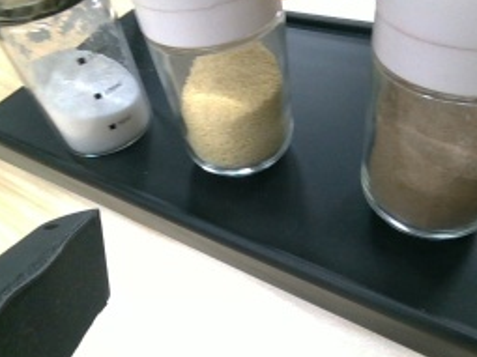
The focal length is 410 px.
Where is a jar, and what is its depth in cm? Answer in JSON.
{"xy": [212, 15], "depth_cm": 14.7}
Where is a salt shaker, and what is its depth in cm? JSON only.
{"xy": [49, 14], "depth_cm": 18.0}
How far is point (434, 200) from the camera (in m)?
0.151
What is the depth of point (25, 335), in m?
0.064
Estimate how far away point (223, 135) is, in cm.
18.5
